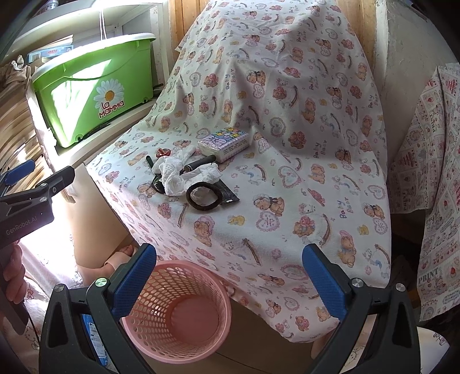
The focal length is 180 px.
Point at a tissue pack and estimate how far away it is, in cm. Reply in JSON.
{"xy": [227, 142], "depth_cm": 26.1}
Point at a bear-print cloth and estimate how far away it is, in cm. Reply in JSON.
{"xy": [283, 73], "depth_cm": 24.5}
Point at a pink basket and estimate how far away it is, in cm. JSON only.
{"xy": [178, 321], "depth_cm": 43.1}
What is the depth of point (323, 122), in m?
0.261
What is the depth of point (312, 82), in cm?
25.2
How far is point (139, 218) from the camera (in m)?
0.292
